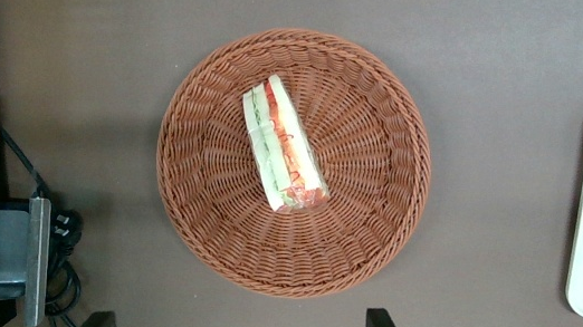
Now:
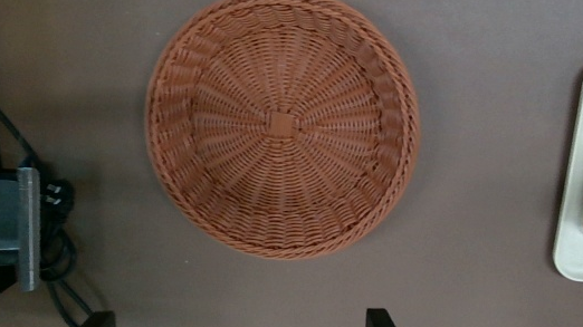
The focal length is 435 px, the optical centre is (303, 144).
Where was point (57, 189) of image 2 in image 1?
[66, 219]
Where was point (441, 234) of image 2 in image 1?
[452, 273]
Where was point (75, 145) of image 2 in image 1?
[85, 176]
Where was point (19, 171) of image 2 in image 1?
[31, 201]
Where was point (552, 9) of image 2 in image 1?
[561, 52]
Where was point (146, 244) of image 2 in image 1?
[152, 278]
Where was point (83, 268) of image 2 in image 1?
[86, 301]
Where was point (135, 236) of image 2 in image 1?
[141, 269]
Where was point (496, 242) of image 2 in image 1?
[507, 282]
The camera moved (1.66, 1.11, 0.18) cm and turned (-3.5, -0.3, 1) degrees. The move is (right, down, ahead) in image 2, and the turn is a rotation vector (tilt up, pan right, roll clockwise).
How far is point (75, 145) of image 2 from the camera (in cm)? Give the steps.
Match in image 1: (85, 176)
Lens distortion: small
Without the rotation = (85, 176) rotated by (3.5, 0.3, -1) degrees = (89, 153)
Parallax in x = 89 - 75 = 14 px
Pixels from centre = 89 - 303 = -214 px
Depth = (focal length * move right - pixels from centre * move ahead) / parallax = (435 * 1.66 - (-214) * 0.18) / 14 = (722.1 - (-38.52)) / 14 = 760.62 / 14 = 54.3 cm
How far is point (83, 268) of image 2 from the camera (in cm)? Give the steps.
Match in image 1: (86, 301)
Lens distortion: small
Without the rotation = (86, 301) rotated by (3.5, 0.3, -1) degrees = (96, 275)
Parallax in x = 96 - 83 = 13 px
Pixels from centre = 96 - 303 = -207 px
Depth = (focal length * move right - pixels from centre * move ahead) / parallax = (435 * 1.66 - (-207) * 0.18) / 13 = (722.1 - (-37.26)) / 13 = 759.36 / 13 = 58.4 cm
